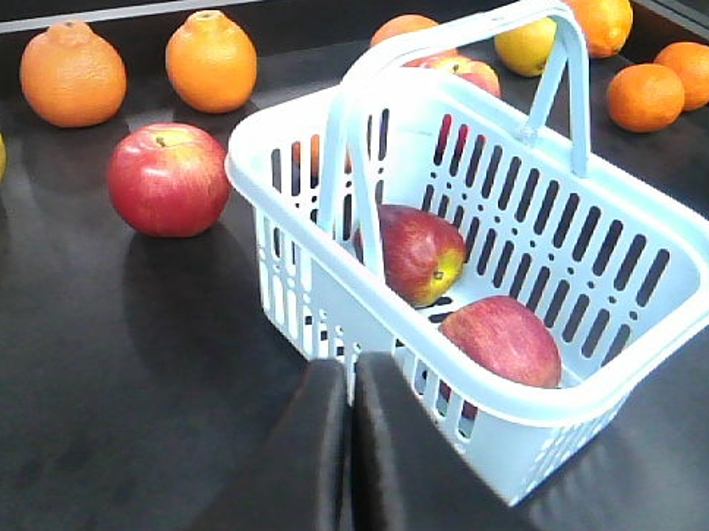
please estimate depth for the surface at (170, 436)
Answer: 45.6 centimetres
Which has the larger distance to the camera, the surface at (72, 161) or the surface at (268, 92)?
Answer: the surface at (268, 92)
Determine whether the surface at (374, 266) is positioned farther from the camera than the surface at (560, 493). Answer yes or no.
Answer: no
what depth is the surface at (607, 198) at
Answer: 45.1 centimetres
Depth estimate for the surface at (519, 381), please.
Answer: 43.1 centimetres
